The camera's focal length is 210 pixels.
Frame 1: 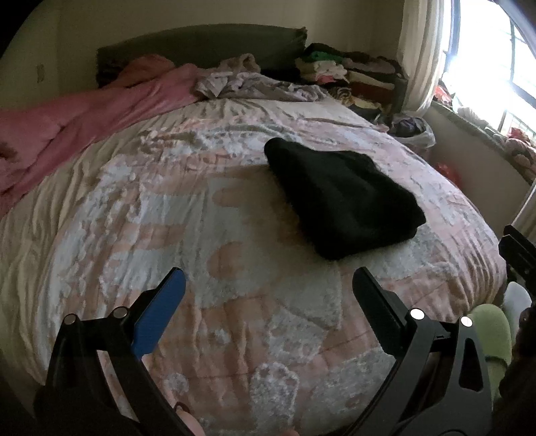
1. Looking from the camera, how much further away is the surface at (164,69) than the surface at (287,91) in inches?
From the viewpoint, the surface at (164,69) is farther than the surface at (287,91) by approximately 11.4 in.
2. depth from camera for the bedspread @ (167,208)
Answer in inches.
Relative to the camera, the bedspread @ (167,208) sits at a depth of 11.5 in.
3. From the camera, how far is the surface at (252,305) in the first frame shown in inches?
The estimated depth of the surface at (252,305) in the first frame shown from the camera is 7.7 in.
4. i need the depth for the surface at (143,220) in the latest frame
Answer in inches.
The surface at (143,220) in the latest frame is at a depth of 10.5 in.
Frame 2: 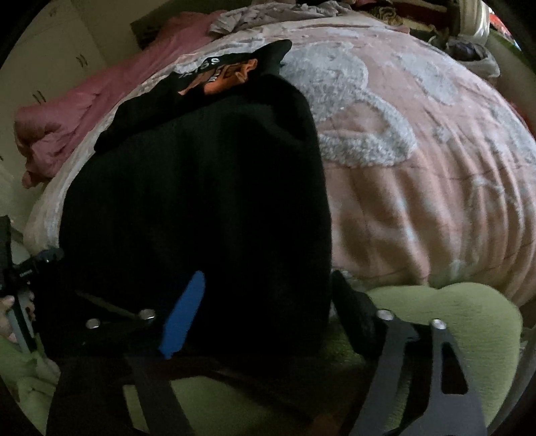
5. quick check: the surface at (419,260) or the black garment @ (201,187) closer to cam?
Of the surface at (419,260) and the black garment @ (201,187), the lower depth value goes to the surface at (419,260).
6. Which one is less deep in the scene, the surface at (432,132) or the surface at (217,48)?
Between the surface at (432,132) and the surface at (217,48), the one that comes first in depth is the surface at (432,132).
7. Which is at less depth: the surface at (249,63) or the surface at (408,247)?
Of the surface at (249,63) and the surface at (408,247), the shallower in depth is the surface at (408,247).
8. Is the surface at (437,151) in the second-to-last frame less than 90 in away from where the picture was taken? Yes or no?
yes
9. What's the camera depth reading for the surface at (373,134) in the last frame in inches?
From where the picture was taken, the surface at (373,134) in the last frame is about 5.1 in away.
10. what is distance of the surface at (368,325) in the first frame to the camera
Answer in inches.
The estimated depth of the surface at (368,325) in the first frame from the camera is 7.3 in.
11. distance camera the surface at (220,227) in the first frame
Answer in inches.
The scene depth at the surface at (220,227) in the first frame is 10.7 in.
